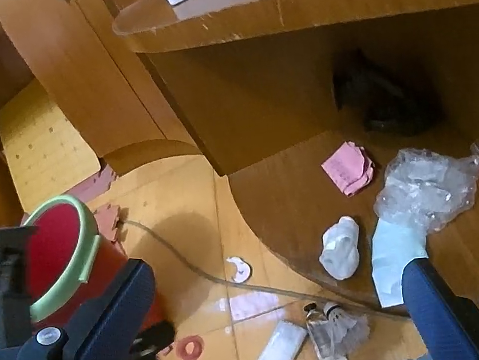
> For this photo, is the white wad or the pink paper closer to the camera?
The white wad.
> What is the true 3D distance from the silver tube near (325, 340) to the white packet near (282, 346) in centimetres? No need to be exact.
Approx. 7 centimetres.
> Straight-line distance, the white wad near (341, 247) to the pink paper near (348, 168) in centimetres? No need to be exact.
Approx. 14 centimetres.
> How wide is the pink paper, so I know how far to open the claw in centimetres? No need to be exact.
Approx. 7 centimetres.
